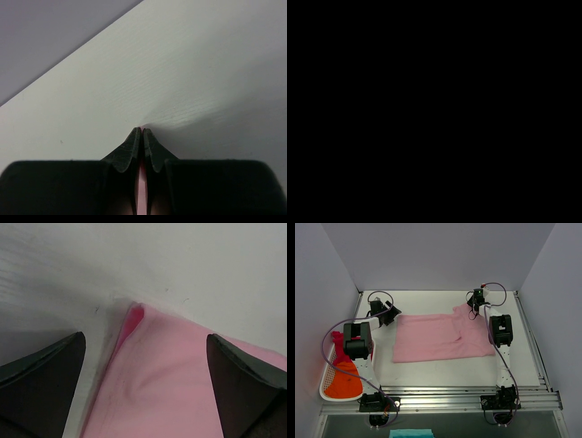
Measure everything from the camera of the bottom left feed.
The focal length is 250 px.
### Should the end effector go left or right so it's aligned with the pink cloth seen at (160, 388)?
right

